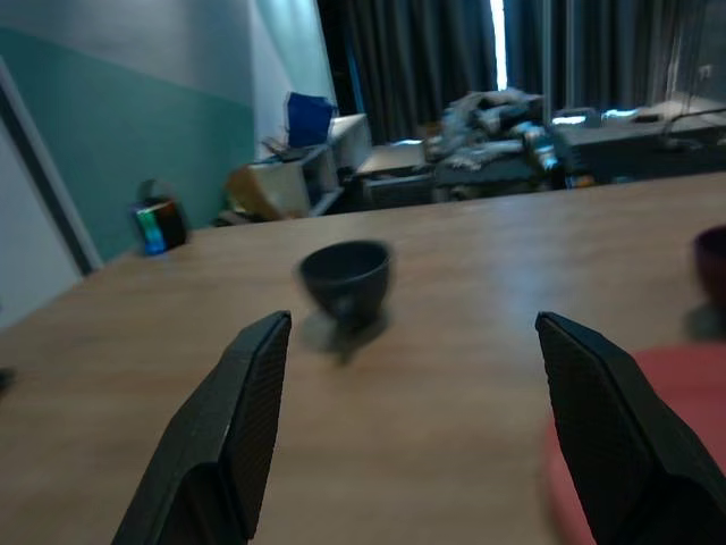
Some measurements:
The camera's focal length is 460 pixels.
What's the distance from my viewpoint to the point at x=229, y=428, in centimetres? Leave out the unit.
Answer:
6.9
What distance separates the point at x=666, y=471 from the camera, in centimetres? Leave out the unit.
Answer:
6.4
i need the depth for the point at x=672, y=506
Use centimetres. Leave out the unit.
Answer:
6.6
Checking: how far is the point at x=682, y=457 from my camera right now, in centimetres? Leave out the unit.
Answer:
6.5
depth from camera for the point at x=261, y=363
Use centimetres. Leave out the unit.
Answer:
8.3
Which is nearer to us in this shot, the point at x=387, y=304 or the point at x=469, y=457?
Answer:
point at x=469, y=457
